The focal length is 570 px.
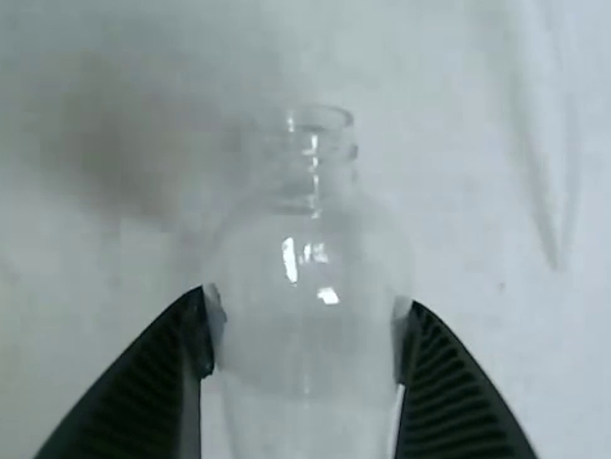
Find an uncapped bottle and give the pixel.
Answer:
[307, 253]

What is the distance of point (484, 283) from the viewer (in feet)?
0.471

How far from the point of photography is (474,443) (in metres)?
0.090

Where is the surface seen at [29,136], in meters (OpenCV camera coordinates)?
(-0.063, -0.021, 0.130)

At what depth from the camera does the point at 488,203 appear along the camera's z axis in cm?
13.1

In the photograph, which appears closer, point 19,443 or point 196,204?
point 196,204

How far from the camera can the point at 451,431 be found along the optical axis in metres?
0.093

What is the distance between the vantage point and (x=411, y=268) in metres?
0.141

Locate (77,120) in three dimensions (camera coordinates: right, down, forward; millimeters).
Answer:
(-51, -24, 127)

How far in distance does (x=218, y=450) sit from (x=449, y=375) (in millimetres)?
113

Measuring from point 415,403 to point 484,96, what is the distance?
0.062 m

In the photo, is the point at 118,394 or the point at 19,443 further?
the point at 19,443

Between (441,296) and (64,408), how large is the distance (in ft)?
0.420

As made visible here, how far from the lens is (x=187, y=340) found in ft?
0.388

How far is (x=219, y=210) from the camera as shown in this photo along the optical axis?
5.36 inches

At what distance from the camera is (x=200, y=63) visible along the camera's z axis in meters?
0.119

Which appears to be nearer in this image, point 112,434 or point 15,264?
point 112,434

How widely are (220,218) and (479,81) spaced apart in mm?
65
